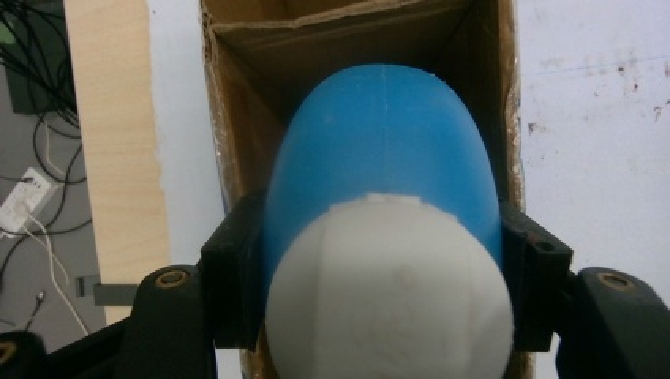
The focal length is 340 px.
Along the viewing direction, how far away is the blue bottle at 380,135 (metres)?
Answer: 0.073
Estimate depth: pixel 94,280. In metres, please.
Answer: 0.343
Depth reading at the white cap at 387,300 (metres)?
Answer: 0.056
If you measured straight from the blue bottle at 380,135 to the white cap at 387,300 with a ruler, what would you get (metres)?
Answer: 0.034
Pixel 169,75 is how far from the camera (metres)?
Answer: 0.293
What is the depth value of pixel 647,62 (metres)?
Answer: 0.254
